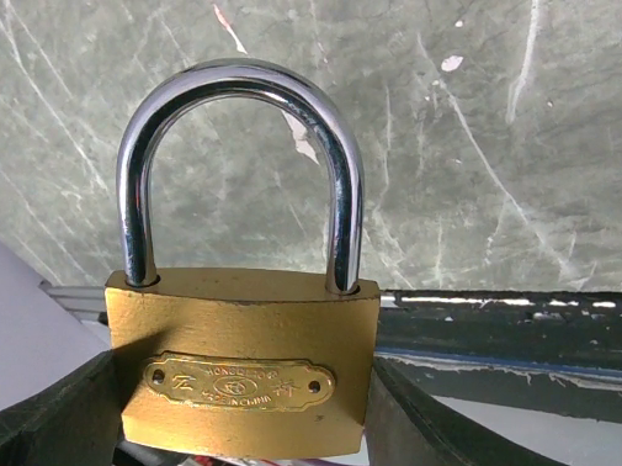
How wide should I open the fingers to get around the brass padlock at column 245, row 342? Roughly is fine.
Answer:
5 cm
